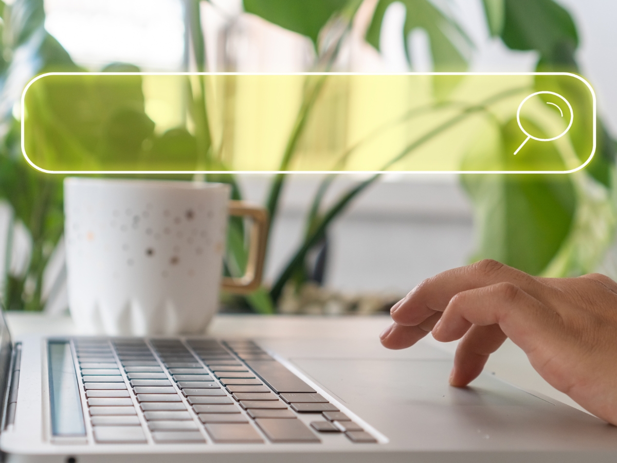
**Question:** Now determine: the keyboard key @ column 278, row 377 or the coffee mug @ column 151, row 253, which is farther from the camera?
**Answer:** the coffee mug

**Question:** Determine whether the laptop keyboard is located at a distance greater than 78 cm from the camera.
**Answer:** no

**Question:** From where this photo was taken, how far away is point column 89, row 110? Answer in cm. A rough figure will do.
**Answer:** 63 cm

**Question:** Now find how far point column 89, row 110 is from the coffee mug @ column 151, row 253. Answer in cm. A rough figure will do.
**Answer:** 15 cm

